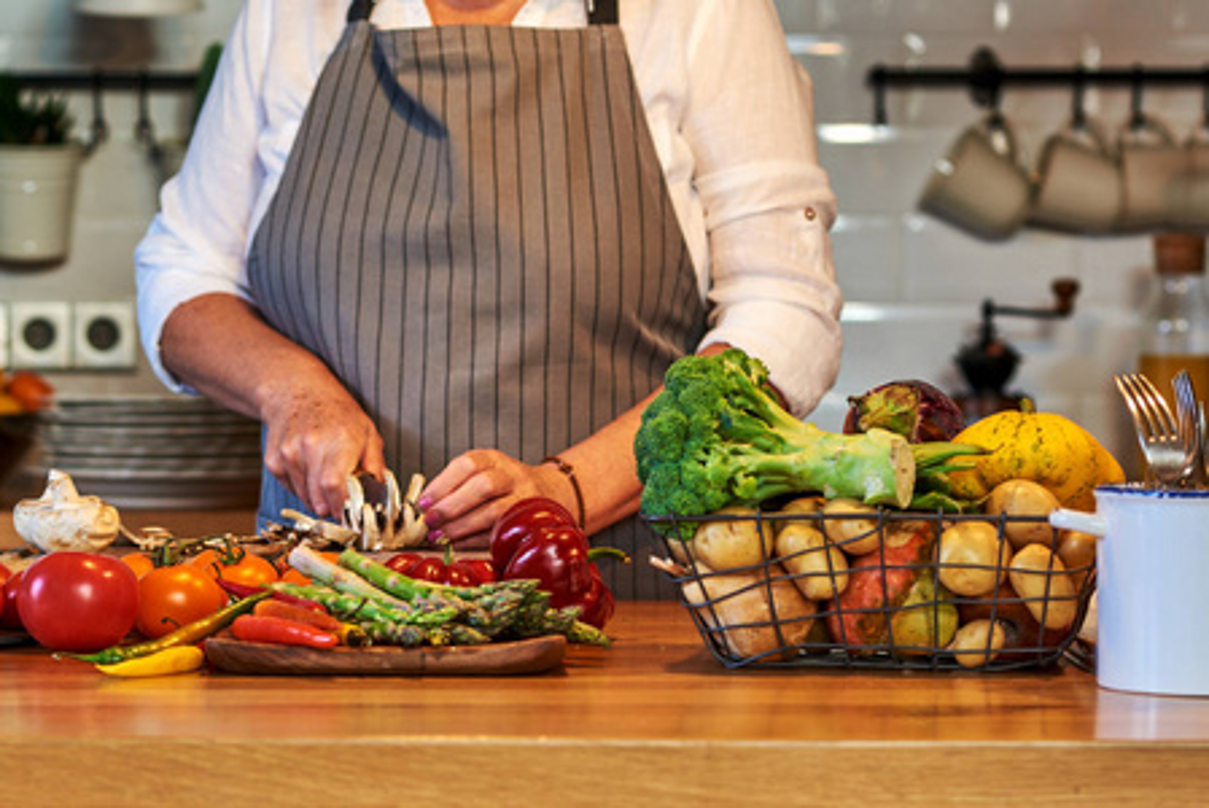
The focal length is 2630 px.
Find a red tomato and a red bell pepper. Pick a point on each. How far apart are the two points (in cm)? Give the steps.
Red tomato: pixel (79, 601), depth ≈ 176.1 cm
Red bell pepper: pixel (553, 558), depth ≈ 185.0 cm
Difference across the image ≈ 31.7 cm
Depth difference = 185.0 - 176.1 = 8.9 cm
Total distance = √(difference across the image² + depth difference²) = √(31.7² + 8.9²) = 32.9 cm
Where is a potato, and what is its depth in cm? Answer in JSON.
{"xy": [752, 610], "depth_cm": 168.5}
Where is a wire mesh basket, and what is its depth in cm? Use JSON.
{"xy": [876, 585], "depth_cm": 167.3}
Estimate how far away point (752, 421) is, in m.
1.693
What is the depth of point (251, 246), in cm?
256.2
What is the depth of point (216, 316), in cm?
254.2
